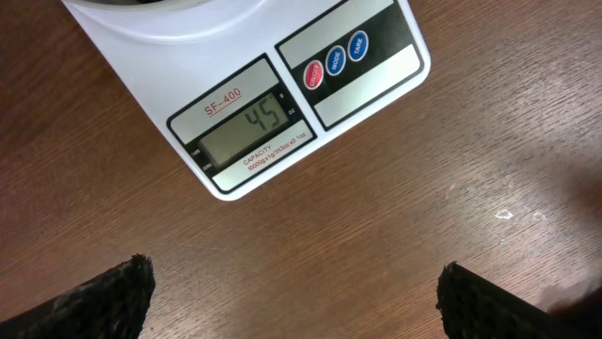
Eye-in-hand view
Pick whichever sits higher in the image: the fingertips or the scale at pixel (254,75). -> the scale at pixel (254,75)
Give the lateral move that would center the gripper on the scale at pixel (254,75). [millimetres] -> 25 mm to the left
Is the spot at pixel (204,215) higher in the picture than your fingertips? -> yes
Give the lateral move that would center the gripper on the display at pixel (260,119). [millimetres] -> 23 mm to the left
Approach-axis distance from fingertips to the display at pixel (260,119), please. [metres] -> 0.10 m
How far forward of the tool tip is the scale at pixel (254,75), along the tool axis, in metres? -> 0.10 m
